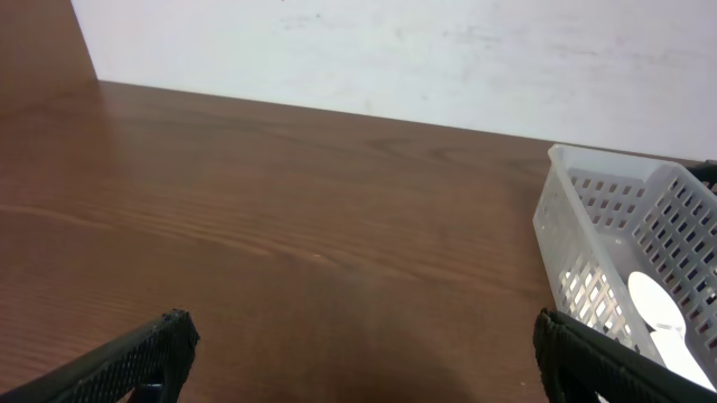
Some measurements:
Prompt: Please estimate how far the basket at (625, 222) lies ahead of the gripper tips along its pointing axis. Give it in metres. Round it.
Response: 0.27 m.

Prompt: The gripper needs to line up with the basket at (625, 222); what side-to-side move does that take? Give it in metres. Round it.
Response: 0.29 m to the right.

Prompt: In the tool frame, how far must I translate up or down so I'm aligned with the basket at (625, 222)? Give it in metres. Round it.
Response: 0.12 m down.

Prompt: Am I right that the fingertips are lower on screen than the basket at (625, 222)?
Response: Yes.

